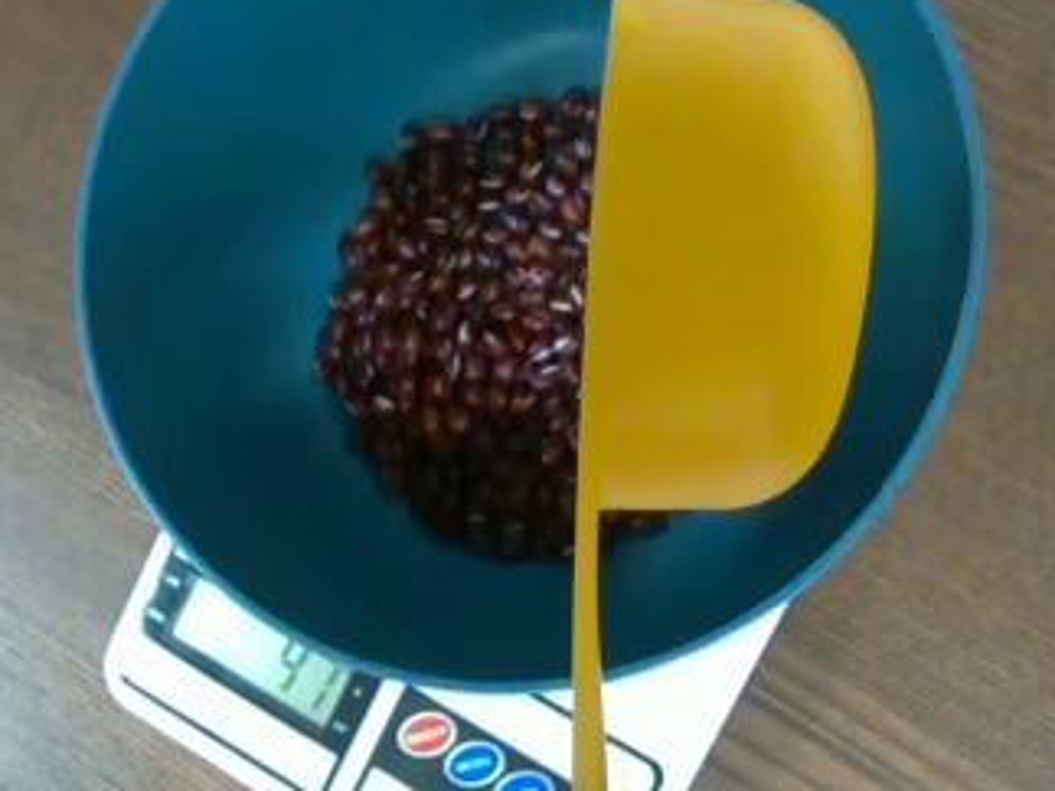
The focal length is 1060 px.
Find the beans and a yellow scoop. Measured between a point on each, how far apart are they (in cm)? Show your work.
Beans: pixel (458, 302), depth ≈ 25.3 cm
Yellow scoop: pixel (716, 236), depth ≈ 11.6 cm
Offset in the image plane ≈ 5.0 cm
Depth offset = 25.3 - 11.6 = 13.7 cm
Straight-line distance = √(offset in the image plane² + depth offset²) = √(5.0² + 13.7²) = 14.6 cm
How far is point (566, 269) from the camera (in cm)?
25.1
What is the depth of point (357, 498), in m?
0.245
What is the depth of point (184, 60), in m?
0.214
